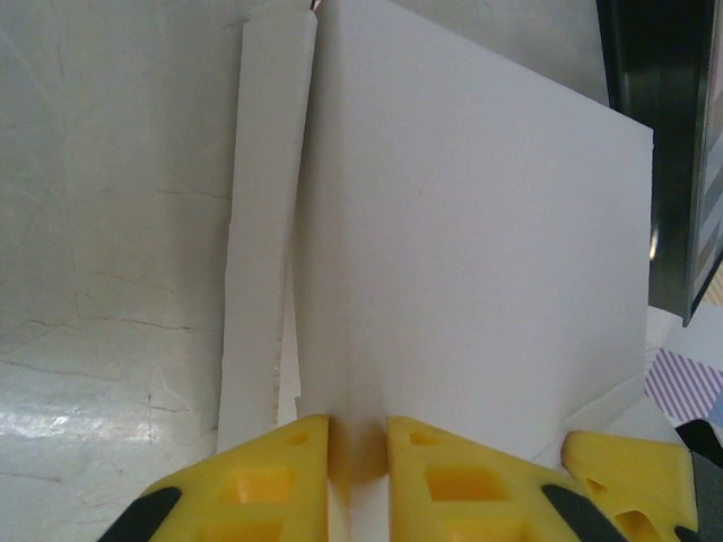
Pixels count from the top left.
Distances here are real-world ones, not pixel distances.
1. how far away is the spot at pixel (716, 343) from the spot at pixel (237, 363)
Estimated: 0.759 metres.
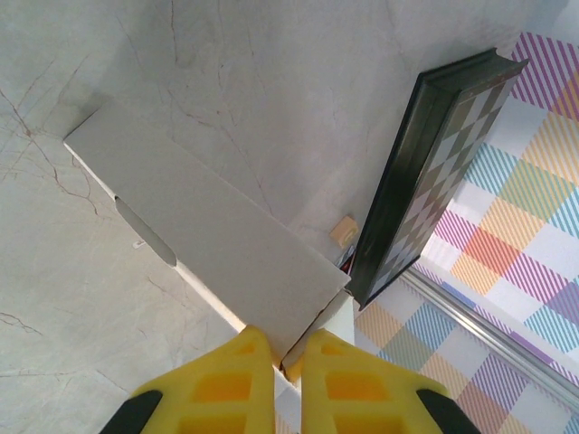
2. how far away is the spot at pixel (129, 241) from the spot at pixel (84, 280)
Estimated: 0.032 metres.
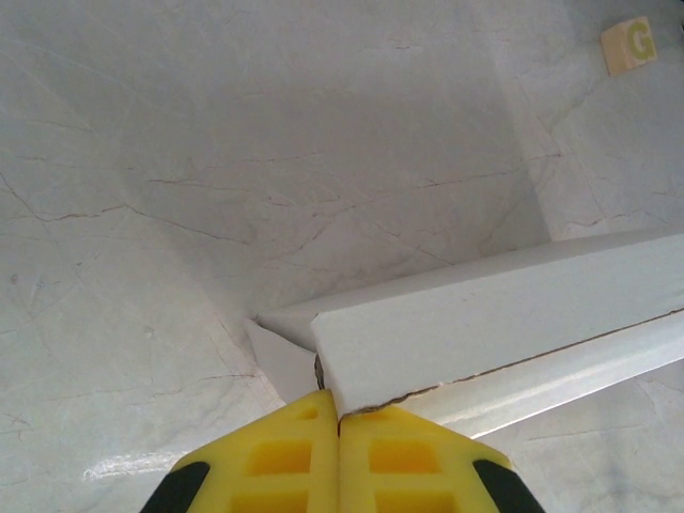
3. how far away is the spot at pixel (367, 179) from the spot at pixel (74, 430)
Estimated: 0.188 metres.
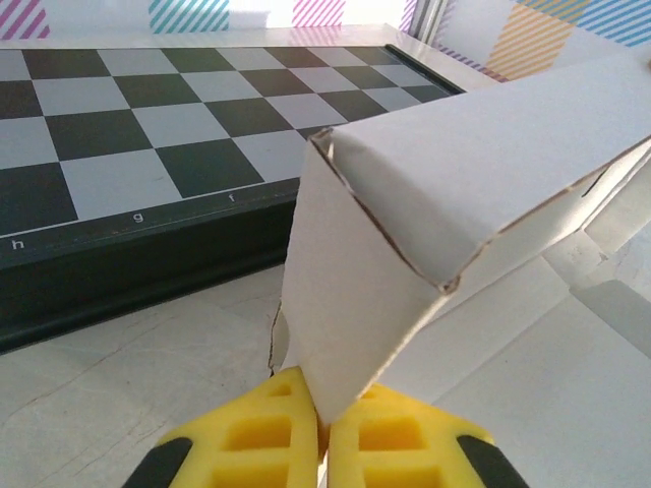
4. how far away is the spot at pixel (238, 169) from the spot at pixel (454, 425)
Estimated: 0.155 metres.
